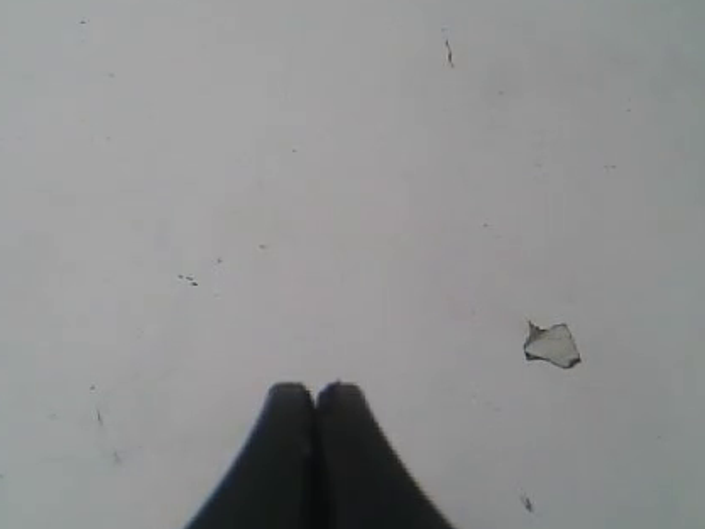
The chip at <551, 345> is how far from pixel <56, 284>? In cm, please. 17.5 centimeters
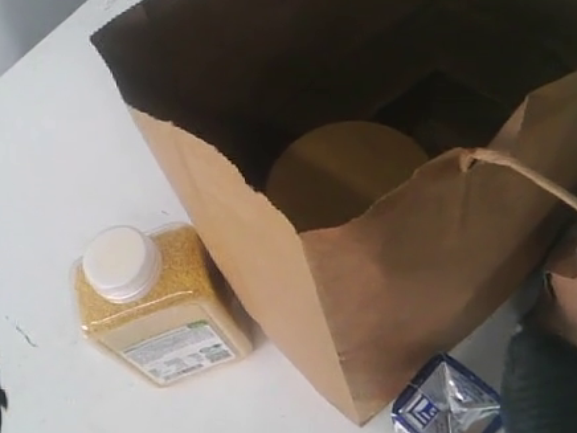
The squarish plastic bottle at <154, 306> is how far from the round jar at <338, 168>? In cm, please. 13.1 centimeters
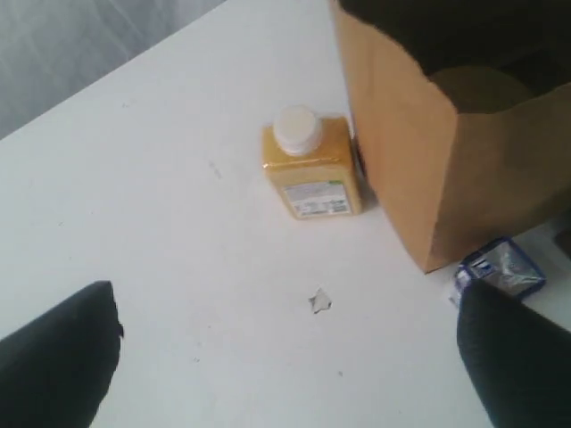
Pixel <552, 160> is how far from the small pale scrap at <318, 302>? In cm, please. 26.1 centimeters
